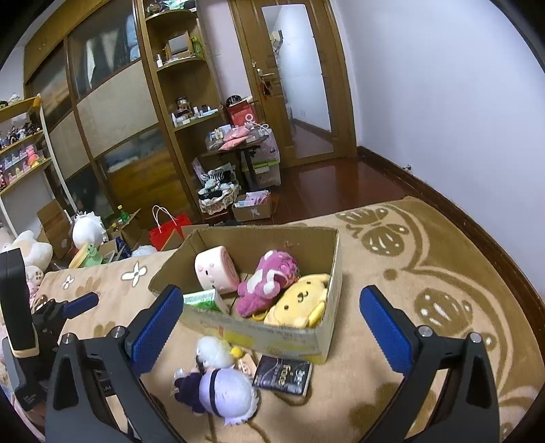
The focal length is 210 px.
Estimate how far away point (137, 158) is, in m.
1.25
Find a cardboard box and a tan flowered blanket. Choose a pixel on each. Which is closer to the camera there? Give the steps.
Cardboard box: at (258, 211), depth: about 130.8 cm
Tan flowered blanket: at (400, 246), depth: about 34.2 cm
Compare the depths: 34.2 < 130.8
Closer to the camera: tan flowered blanket
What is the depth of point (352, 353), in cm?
22.0
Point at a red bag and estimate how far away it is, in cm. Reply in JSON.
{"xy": [159, 234], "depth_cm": 91.8}
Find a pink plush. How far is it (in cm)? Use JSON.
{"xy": [277, 271], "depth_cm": 28.0}
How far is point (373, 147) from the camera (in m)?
1.70
